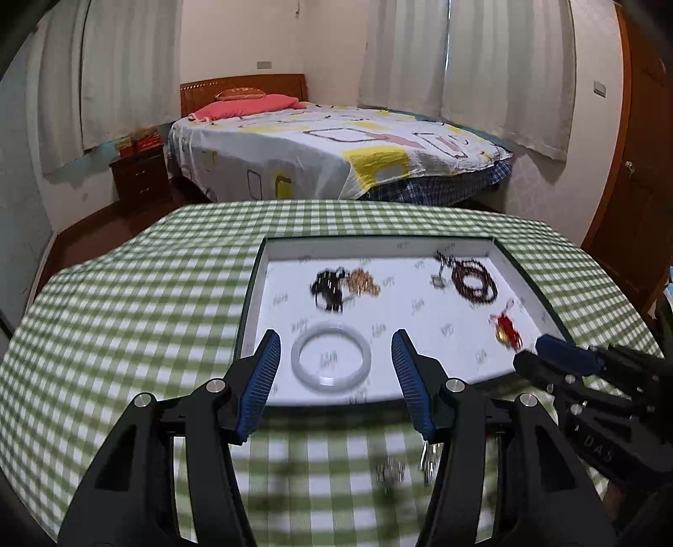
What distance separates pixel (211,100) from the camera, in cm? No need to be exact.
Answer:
Roughly 176 centimeters.
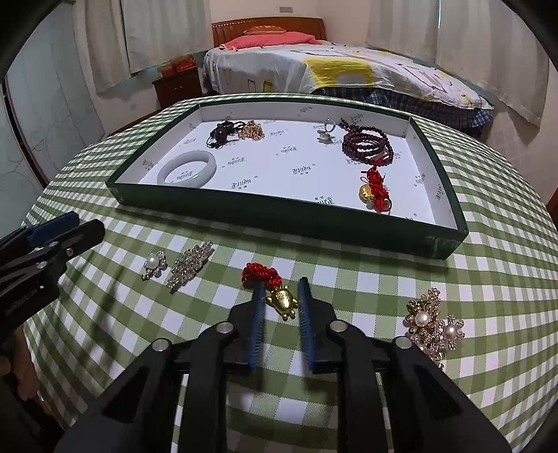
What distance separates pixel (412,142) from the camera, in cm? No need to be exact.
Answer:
Roughly 22 centimeters.
